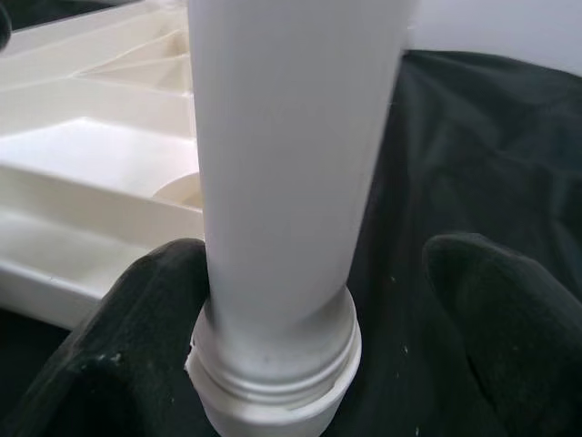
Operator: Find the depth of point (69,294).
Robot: 122 mm
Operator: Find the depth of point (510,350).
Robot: 68 mm
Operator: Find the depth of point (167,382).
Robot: 62 mm
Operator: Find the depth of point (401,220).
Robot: 219 mm
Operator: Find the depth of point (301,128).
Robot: 63 mm
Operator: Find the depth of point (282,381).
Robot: 88 mm
